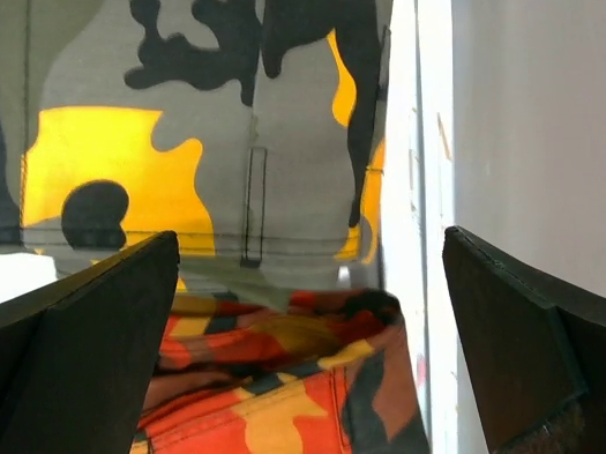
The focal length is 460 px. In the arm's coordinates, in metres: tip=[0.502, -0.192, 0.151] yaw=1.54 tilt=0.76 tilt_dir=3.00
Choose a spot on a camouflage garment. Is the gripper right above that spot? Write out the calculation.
Camouflage garment: pixel (171, 64)
Where the gripper would land: (301, 205)
Error right in the picture ≈ -0.057 m
Error up in the picture ≈ 0.064 m
Picture right, in the arm's axes = (cos(yaw), sin(yaw)) = (cos(1.54), sin(1.54)) = (0.031, 1.000)
Picture up, in the arm's axes = (-sin(yaw), cos(yaw)) = (-1.000, 0.031)
Move = error right * picture right + error up * picture up = -0.057 * (0.031, 1.000) + 0.064 * (-1.000, 0.031) = (-0.066, -0.055) m
Target = tip + move = (0.502, -0.192) + (-0.066, -0.055) = (0.436, -0.247) m
Length of the move = sqrt((-0.066)^2 + (-0.055)^2) = 0.086 m
Lined up (within 0.02 m)? 0.086 >= 0.02, so no
